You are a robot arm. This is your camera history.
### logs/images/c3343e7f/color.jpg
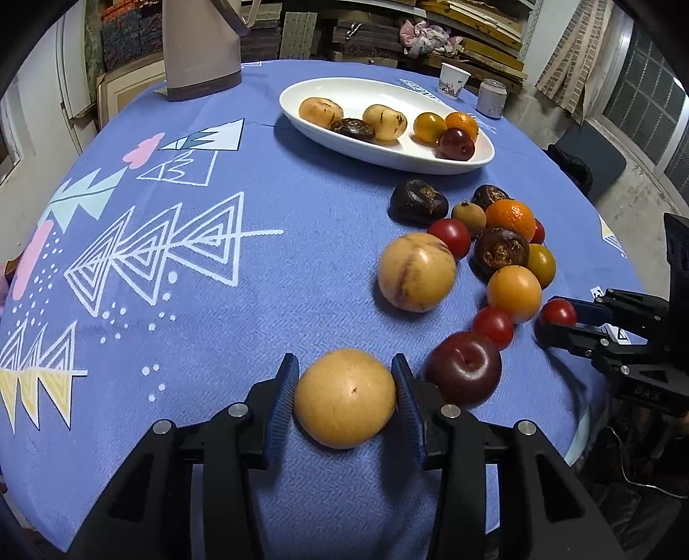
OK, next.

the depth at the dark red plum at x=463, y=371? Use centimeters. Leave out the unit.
10.3

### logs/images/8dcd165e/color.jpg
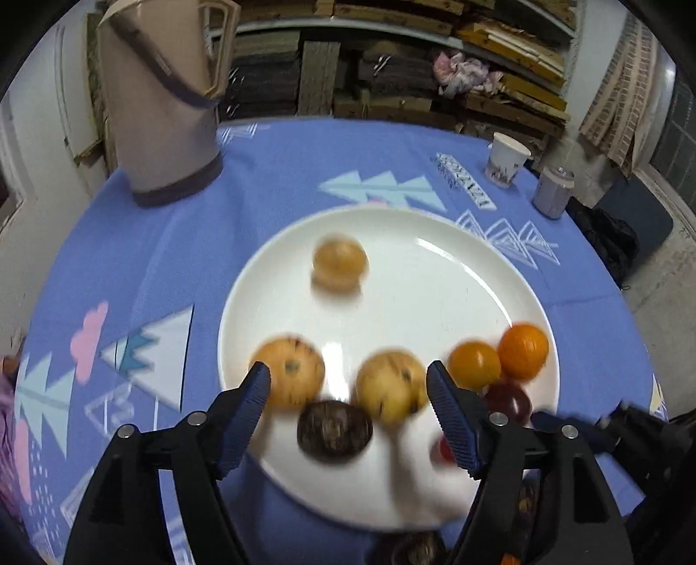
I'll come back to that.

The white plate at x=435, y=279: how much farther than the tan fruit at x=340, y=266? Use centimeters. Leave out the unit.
4.7

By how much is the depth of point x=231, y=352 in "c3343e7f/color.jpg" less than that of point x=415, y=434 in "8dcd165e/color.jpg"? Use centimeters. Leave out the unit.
3.4

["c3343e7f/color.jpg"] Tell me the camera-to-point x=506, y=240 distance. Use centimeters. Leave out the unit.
15.4

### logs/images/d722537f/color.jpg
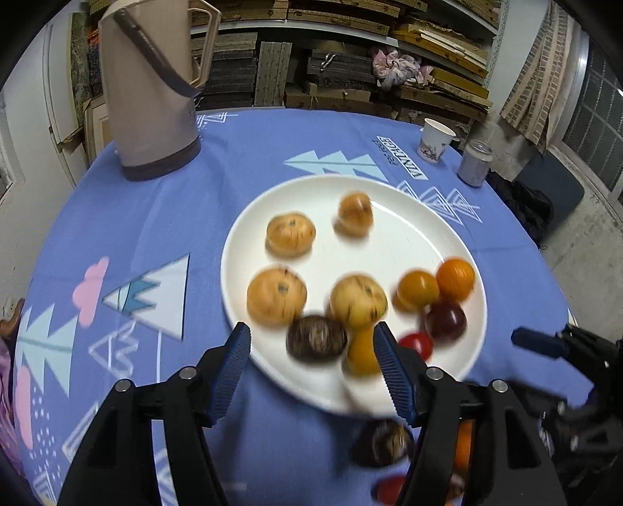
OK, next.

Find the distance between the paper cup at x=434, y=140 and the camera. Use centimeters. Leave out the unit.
39.6

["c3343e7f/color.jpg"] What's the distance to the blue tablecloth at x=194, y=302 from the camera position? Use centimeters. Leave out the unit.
13.4

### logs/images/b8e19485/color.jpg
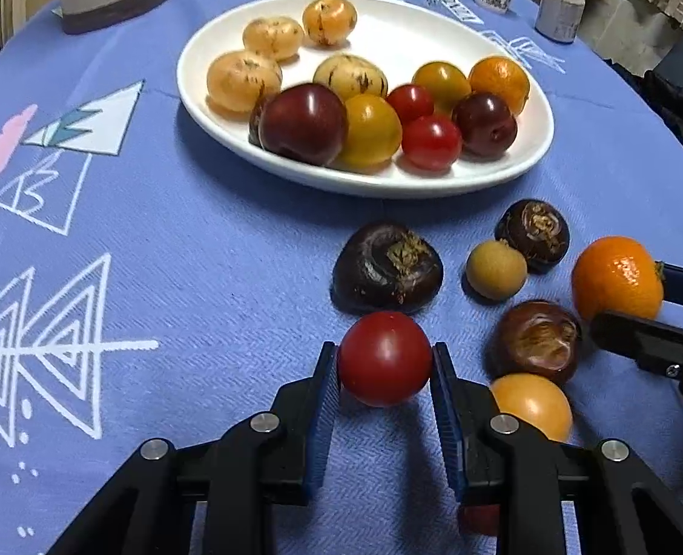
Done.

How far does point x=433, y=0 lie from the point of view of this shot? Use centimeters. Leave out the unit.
39.4

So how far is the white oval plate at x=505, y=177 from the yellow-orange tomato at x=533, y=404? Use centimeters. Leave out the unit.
10.8

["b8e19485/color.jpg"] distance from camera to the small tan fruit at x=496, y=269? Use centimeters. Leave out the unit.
15.5

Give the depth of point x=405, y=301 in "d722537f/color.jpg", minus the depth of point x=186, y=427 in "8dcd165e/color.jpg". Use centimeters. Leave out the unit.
13.0

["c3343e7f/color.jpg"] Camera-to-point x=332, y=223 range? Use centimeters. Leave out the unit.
18.0

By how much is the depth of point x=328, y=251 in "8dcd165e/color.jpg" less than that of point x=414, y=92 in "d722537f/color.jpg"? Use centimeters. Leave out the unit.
78.4

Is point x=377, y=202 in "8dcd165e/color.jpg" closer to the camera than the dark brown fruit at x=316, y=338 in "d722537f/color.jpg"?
no

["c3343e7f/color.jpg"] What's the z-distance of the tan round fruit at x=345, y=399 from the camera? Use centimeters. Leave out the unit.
9.3

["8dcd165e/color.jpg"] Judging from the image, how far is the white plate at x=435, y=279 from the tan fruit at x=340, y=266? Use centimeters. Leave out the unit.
9.7

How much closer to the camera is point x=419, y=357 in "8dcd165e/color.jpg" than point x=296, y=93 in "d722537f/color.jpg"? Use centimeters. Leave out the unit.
89.6

